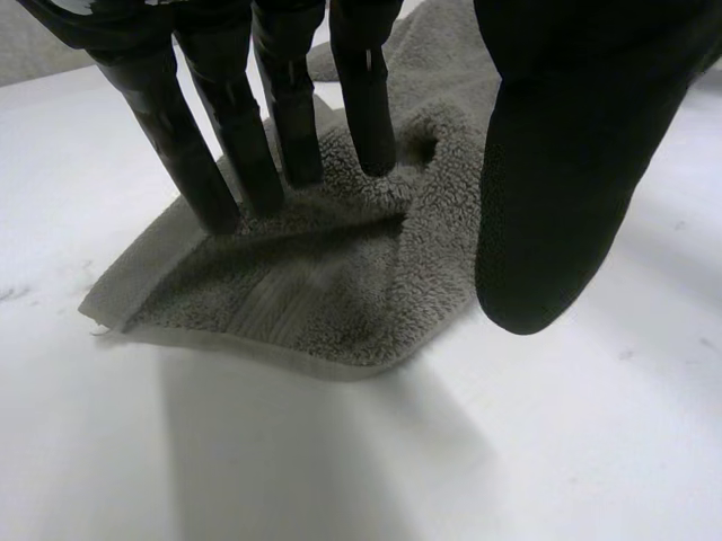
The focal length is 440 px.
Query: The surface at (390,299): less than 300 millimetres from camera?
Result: Yes.
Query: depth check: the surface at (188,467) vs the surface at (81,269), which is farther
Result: The surface at (81,269).
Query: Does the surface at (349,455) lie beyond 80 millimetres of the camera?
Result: Yes.
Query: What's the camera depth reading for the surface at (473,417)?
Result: ~161 millimetres.
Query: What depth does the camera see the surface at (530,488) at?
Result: ~141 millimetres.
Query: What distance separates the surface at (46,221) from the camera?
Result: ~303 millimetres.
